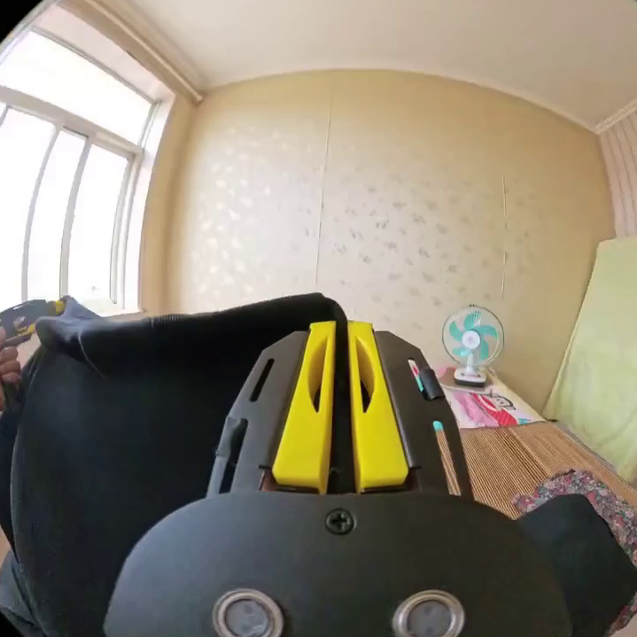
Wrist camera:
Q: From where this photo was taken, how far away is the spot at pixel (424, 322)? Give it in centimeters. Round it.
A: 192cm.
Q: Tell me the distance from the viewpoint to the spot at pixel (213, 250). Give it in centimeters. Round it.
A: 217cm.
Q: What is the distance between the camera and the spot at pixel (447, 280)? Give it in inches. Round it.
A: 73in.
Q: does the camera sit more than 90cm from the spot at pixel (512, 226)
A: Yes.
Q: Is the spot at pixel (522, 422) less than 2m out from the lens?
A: Yes.
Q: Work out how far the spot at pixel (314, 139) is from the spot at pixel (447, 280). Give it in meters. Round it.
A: 1.69m.
